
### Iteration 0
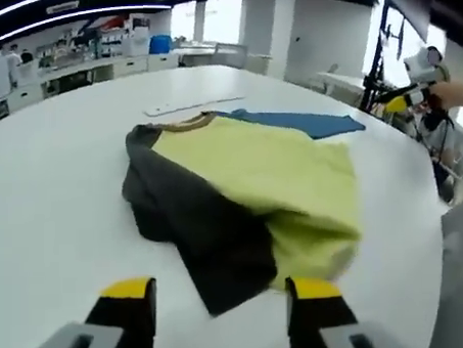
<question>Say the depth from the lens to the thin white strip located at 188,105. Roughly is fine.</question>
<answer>Approximately 497 millimetres</answer>
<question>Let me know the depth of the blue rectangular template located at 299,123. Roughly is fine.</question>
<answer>Approximately 471 millimetres</answer>
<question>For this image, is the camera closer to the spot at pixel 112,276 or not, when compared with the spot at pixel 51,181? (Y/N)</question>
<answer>Y</answer>

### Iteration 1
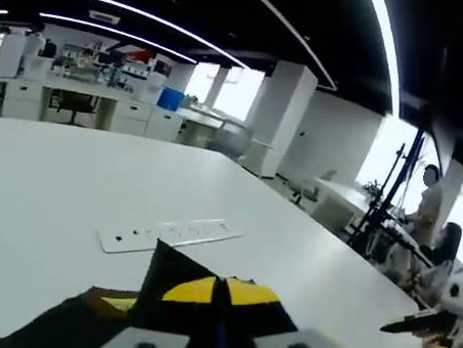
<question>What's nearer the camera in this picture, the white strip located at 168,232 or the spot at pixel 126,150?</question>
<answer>The white strip located at 168,232</answer>
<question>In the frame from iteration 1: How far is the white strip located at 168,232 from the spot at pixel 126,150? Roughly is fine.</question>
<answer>Approximately 394 millimetres</answer>
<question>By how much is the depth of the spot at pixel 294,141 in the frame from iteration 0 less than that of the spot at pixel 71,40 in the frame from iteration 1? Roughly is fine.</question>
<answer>3677 millimetres</answer>
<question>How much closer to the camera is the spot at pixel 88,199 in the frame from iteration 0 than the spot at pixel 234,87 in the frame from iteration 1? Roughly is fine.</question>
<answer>5841 millimetres</answer>
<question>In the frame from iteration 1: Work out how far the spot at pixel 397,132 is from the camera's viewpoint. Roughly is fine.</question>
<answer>Approximately 3703 millimetres</answer>
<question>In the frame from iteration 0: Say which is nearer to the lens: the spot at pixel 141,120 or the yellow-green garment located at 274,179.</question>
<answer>The yellow-green garment located at 274,179</answer>
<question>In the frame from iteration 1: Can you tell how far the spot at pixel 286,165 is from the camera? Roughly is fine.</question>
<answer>Approximately 5379 millimetres</answer>
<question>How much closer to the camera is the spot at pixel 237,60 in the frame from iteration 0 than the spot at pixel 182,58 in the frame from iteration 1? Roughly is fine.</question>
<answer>3489 millimetres</answer>
